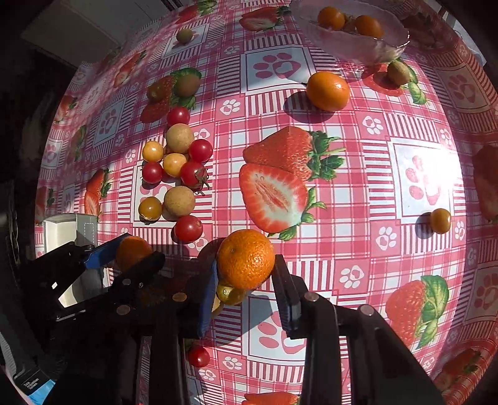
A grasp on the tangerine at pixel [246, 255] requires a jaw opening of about 1.3 inches.
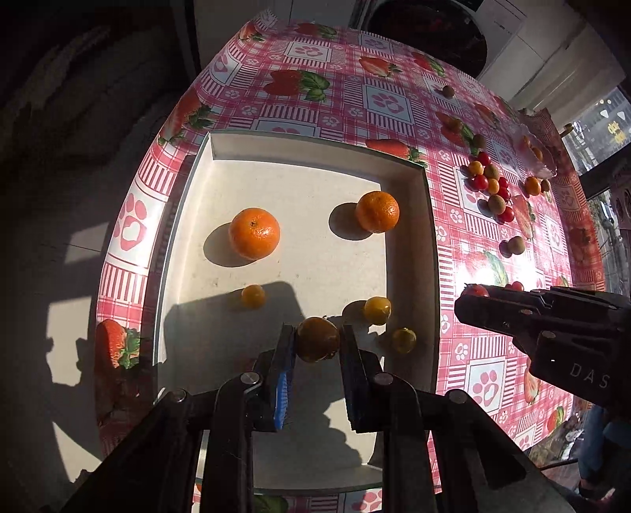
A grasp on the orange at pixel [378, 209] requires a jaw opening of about 1.5 inches.
